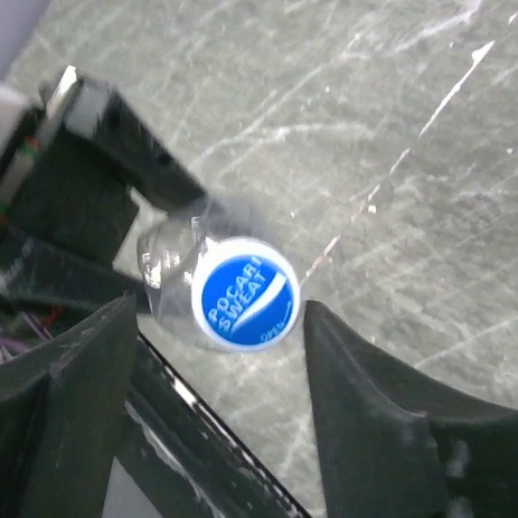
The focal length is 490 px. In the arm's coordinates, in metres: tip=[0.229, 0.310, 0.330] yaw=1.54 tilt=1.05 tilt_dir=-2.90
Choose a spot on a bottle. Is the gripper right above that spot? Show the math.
Bottle: pixel (223, 285)
Where the gripper would land: (218, 308)
Gap right in the image ≈ 0.011 m
Gap up in the image ≈ 0.005 m
Image right, in the arm's axes = (cos(yaw), sin(yaw)) = (cos(1.54), sin(1.54)) = (0.031, 1.000)
Image up, in the arm's axes = (-sin(yaw), cos(yaw)) = (-1.000, 0.031)
Move = gap right * image right + gap up * image up = 0.011 * (0.031, 1.000) + 0.005 * (-1.000, 0.031) = (-0.005, 0.011) m
Goal = tip + move = (0.229, 0.310) + (-0.005, 0.011) = (0.224, 0.321) m
Distance to move = sqrt((-0.005)^2 + 0.011^2) = 0.012 m
Lined up (within 0.02 m)? 0.012 < 0.02, so yes
